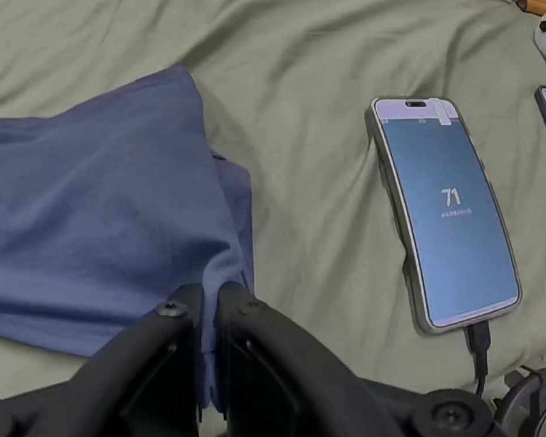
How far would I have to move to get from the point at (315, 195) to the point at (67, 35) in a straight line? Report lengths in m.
approximately 0.29 meters
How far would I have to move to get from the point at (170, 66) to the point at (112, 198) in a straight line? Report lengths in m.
approximately 0.13 meters
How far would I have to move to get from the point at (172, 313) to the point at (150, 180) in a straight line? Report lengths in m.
approximately 0.10 meters
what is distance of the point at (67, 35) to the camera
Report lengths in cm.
approximately 24 centimeters
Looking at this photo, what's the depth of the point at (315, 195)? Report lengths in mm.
approximately 191 millimeters
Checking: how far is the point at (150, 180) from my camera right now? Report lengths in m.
approximately 0.16 meters
